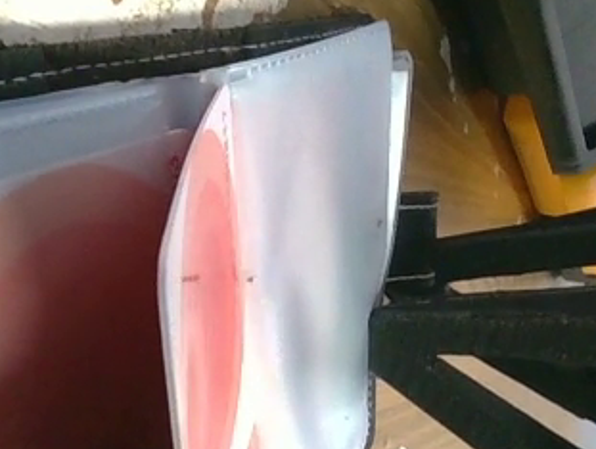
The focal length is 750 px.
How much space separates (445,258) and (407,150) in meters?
0.033

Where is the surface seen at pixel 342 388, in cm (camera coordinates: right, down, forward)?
(0.9, 3.3, 15.3)

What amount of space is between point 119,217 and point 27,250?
1.6 cm

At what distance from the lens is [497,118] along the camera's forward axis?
0.291m

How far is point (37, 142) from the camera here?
0.067 metres

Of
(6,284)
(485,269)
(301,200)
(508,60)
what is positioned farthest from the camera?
(508,60)

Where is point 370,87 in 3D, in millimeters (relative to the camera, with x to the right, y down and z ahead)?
(13, -25, 143)

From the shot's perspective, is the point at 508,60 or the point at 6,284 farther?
the point at 508,60

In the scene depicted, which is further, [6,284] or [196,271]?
[196,271]

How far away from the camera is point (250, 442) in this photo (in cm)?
11.8

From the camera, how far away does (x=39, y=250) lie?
0.070 m

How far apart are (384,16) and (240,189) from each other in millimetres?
87

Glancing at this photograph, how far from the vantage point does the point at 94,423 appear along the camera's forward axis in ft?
0.269

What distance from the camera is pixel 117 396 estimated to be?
0.086 m

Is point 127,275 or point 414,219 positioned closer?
point 127,275

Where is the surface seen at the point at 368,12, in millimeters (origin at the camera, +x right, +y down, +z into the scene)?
(15, -47, 173)

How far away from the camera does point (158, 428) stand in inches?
3.76

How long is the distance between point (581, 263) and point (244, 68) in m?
0.111

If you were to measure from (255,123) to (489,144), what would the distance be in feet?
0.612

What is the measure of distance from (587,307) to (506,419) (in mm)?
31

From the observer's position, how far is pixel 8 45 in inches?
3.18

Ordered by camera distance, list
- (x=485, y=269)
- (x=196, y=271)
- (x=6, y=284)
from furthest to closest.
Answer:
(x=485, y=269)
(x=196, y=271)
(x=6, y=284)

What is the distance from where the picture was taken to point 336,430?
0.500 feet
